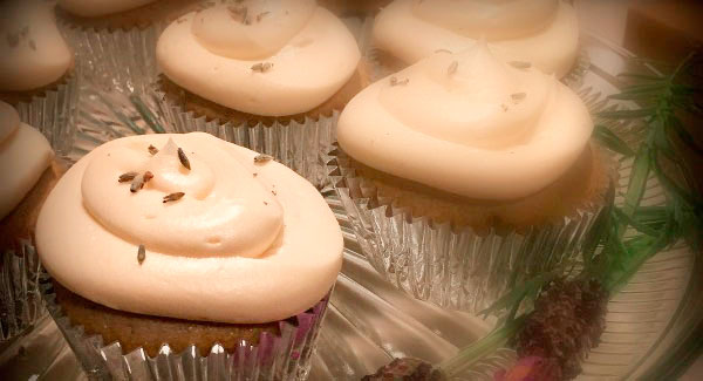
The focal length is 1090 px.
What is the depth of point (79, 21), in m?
0.330
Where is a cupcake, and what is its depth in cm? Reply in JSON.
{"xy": [468, 177], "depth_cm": 26.2}
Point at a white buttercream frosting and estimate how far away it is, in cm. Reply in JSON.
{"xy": [193, 233], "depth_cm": 23.5}
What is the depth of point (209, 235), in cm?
23.5
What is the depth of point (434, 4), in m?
0.298
